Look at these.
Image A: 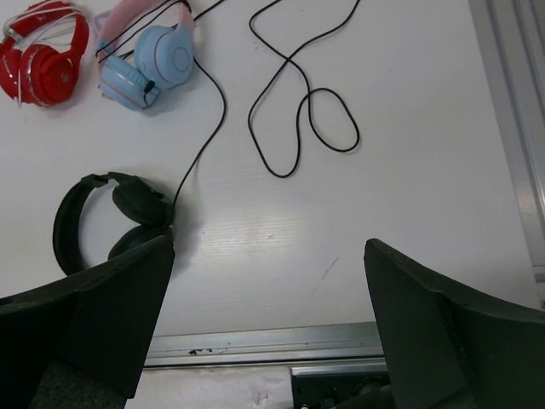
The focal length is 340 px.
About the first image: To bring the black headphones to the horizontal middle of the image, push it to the right.
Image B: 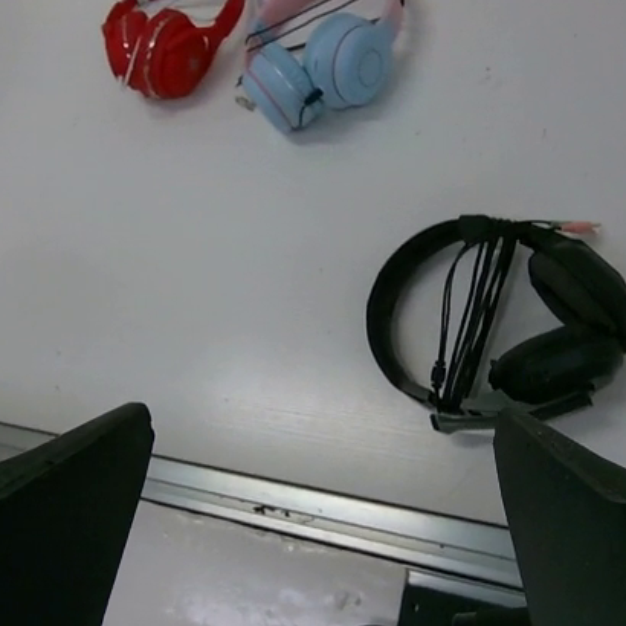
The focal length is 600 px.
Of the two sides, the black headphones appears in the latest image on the right.
